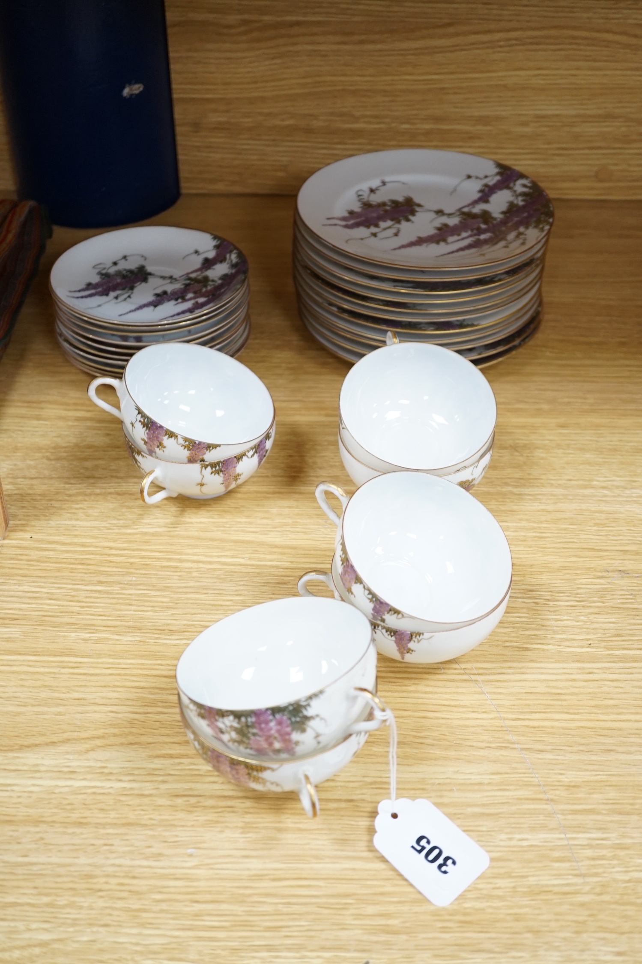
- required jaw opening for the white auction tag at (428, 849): 34 millimeters
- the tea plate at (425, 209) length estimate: 178 millimeters
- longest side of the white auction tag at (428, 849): 56 millimeters
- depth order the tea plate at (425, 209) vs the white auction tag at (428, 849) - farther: The tea plate
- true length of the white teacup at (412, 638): 94 millimeters
